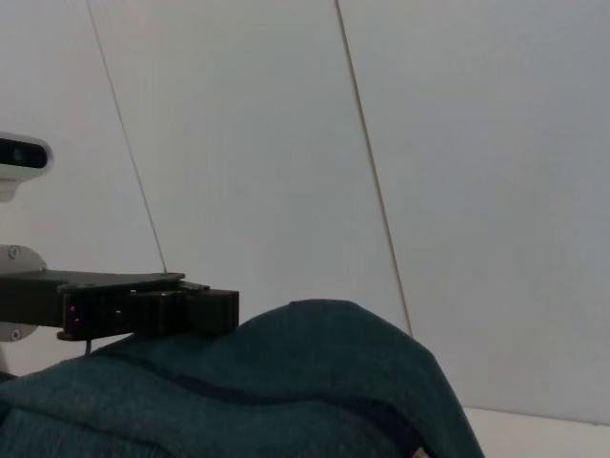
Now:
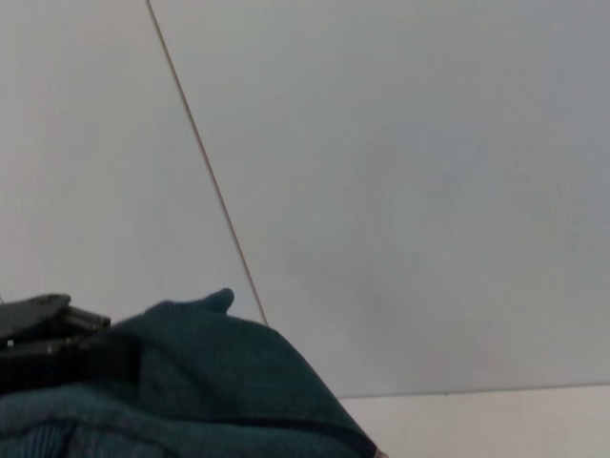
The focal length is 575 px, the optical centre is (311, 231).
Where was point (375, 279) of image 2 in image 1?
[531, 291]
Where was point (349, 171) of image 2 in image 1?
[520, 177]
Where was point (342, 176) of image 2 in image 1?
[512, 181]
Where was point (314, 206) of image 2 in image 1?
[475, 208]
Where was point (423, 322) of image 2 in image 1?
[580, 345]
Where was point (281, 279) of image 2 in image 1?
[429, 276]
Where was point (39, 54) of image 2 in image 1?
[226, 35]
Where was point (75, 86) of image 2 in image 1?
[255, 67]
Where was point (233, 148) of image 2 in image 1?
[398, 141]
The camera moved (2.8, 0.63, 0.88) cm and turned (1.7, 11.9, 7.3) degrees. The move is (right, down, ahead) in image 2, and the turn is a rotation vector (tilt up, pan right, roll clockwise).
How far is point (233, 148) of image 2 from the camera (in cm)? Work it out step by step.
Same point in image 1: (398, 141)
Lens distortion: small
Without the rotation = (398, 141) rotated by (-1.7, -11.9, -7.3) degrees = (267, 156)
Parallax in x = 267 − 233 = 34 px
Pixels from centre = 267 − 311 = -44 px
Depth = (focal length × move right − pixels from centre × move ahead) ÷ parallax = (575 × 2.8 − (-44) × 0.88) ÷ 34 = (1610 − (-38.72)) ÷ 34 = 1648.72 ÷ 34 = 48.5 cm
